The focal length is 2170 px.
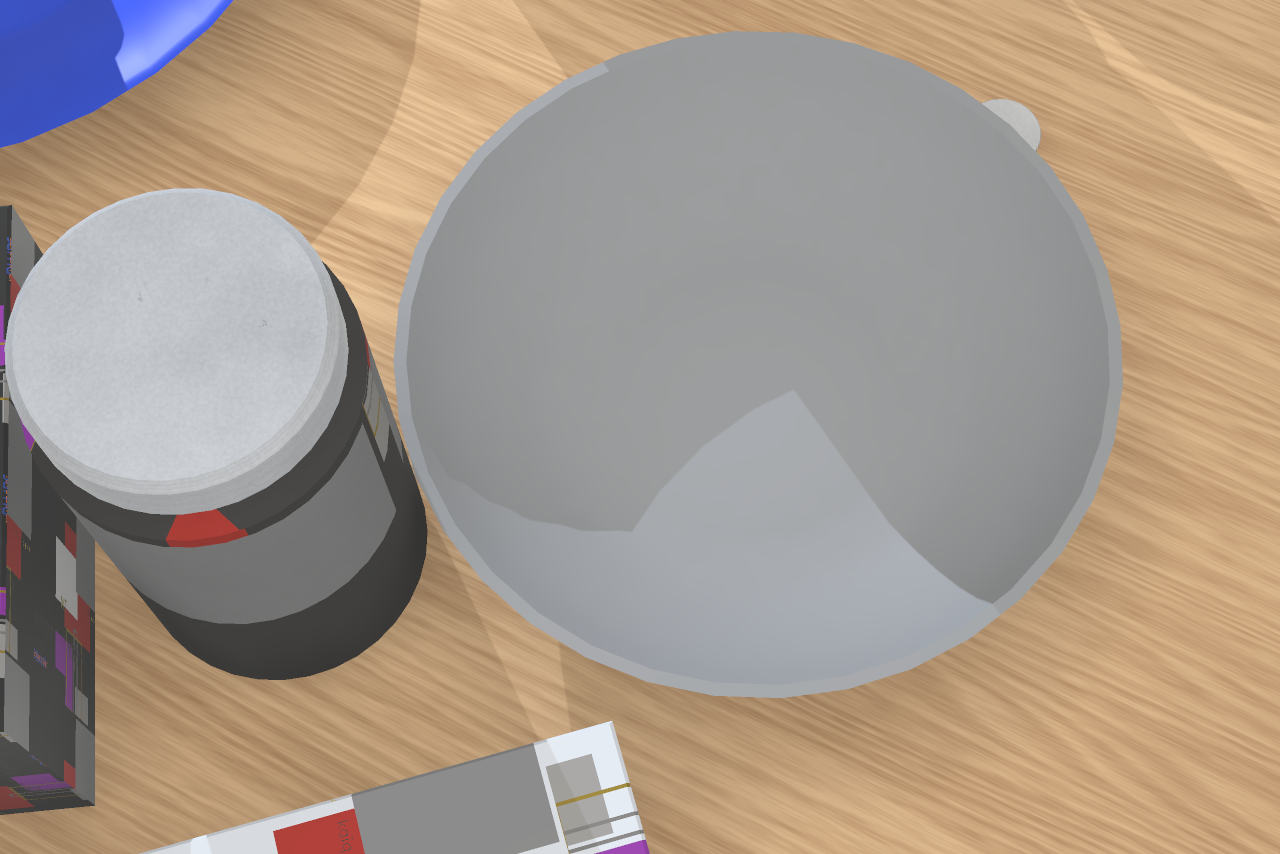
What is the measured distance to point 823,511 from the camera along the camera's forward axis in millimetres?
521

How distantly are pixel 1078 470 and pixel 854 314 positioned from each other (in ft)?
0.250

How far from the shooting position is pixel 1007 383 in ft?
1.714

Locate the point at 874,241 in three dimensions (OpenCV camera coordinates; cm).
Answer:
(5.9, -4.7, 54.4)

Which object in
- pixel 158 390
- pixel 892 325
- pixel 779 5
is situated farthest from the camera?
pixel 779 5

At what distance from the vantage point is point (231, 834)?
463 mm

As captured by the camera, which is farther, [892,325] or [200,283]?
[892,325]

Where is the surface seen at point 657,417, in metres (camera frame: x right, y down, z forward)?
(0.004, -0.002, 0.531)

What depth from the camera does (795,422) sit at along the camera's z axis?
1.738 feet

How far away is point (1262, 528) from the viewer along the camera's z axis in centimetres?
52.1

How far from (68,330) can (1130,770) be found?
0.258 metres

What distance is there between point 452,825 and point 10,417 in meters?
0.128

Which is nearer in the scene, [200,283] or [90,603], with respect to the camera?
[200,283]

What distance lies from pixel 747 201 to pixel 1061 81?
3.61 inches

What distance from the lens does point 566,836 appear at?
0.461 meters

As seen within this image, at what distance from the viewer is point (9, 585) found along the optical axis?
1.477 ft

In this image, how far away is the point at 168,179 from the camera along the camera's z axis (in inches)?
22.20

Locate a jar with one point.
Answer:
(220, 429)
